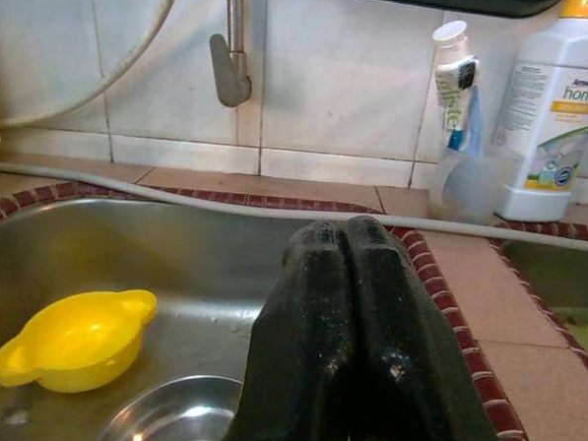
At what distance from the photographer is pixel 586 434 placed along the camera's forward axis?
0.663ft

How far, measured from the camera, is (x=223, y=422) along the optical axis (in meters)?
0.34

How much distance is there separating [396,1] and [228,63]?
19.6cm

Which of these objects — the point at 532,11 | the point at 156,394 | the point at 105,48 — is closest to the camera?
the point at 156,394

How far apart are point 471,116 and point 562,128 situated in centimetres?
10.7

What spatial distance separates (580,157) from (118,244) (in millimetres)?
510

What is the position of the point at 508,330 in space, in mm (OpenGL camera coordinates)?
(149, -76, -273)

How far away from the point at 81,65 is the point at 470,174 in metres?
0.45

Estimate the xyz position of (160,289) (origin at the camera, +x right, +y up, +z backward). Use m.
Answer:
(-0.160, -0.083, -0.475)

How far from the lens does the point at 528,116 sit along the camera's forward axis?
39.8 centimetres

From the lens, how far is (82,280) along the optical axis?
17.70 inches

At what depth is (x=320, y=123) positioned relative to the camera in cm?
48.0

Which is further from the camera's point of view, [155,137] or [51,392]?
[155,137]

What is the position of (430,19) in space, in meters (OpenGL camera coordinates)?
(0.151, 0.222, -0.426)

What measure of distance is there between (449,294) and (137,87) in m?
0.41

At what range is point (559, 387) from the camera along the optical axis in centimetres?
22.9

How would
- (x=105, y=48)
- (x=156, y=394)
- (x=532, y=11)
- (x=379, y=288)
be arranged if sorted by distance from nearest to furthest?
(x=379, y=288) → (x=156, y=394) → (x=532, y=11) → (x=105, y=48)

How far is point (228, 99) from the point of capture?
1.312 feet

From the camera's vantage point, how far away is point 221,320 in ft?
1.56

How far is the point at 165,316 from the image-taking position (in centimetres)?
46.9

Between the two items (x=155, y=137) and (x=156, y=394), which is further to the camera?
(x=155, y=137)

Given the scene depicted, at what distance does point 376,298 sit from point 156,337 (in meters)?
0.44

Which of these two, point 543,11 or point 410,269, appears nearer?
point 410,269
